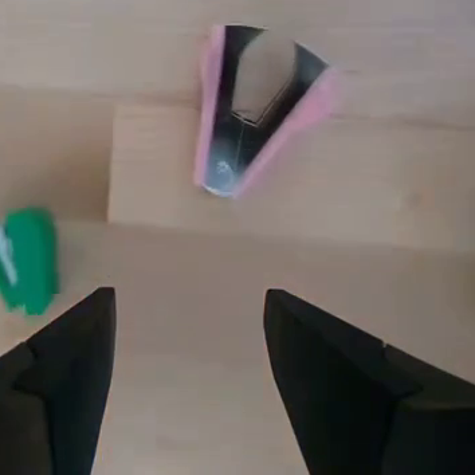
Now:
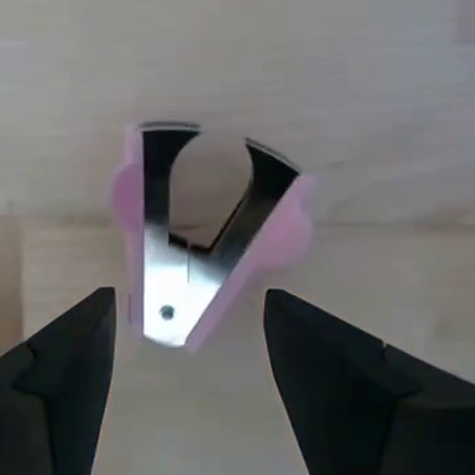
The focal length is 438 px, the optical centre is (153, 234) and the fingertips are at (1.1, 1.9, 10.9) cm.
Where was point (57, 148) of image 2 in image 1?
[151, 43]
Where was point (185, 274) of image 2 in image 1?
[237, 142]
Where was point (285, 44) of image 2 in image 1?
out of view
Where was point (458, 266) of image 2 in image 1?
[430, 155]
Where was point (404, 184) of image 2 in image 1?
[399, 89]
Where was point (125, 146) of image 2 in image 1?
[211, 35]
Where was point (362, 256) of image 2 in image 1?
[365, 142]
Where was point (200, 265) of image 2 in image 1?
[248, 135]
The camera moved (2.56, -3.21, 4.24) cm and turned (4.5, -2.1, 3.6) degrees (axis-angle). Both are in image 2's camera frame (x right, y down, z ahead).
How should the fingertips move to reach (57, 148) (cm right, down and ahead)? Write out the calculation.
In image 1: (151, 43)
Lens distortion: small
Without the rotation = (151, 43) rotated by (-4.5, 2.1, -3.6) degrees = (156, 83)
Shift in x = 156 - 57 = 99 px
Pixels from centre = 156 - 153 = 3 px
Depth = (focal length · move right - pixels from centre · move ahead) / shift = (438 · 2.56 - 3 · 4.24) / 99 = (1121.28 - 12.72) / 99 = 1108.56 / 99 = 11.2 cm
Right of the camera = (x - centre x) · depth / focal length = (57 - 153) · 11.2 / 438 = -2.5 cm
Down from the camera = (y - centre y) · depth / focal length = (148 - 234) · 11.2 / 438 = -2.2 cm
From the fingertips = (right, down, depth) - fingertips = (-2.5, -2.2, 11.2) - (1.1, 1.9, 10.9) = (-3.6, -4.1, 0.3) cm
Between the fingers? no
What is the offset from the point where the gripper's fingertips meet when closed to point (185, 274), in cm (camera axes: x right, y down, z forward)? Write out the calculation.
In image 1: (237, 142)
Lens distortion: small
Without the rotation = (237, 142) rotated by (-4.5, 2.1, -3.6) degrees = (248, 171)
Shift in y = 171 - 274 = -103 px
Pixels from centre = 171 - 234 = -63 px
Depth = (focal length · move down - pixels from centre · move ahead) / shift = (438 · (-3.21) - (-63) · 4.24) / (-103) = (-1405.98 - (-267.12)) / (-103) = -1138.86 / (-103) = 11.1 cm
Right of the camera = (x - centre x) · depth / focal length = (185 - 153) · 11.1 / 438 = 0.8 cm
Down from the camera = (y - centre y) · depth / focal length = (274 - 234) · 11.1 / 438 = 1.0 cm
From the fingertips = (right, down, depth) - fingertips = (0.8, 1.0, 11.1) - (1.1, 1.9, 10.9) = (-0.3, -0.9, 0.2) cm
Between the fingers? yes
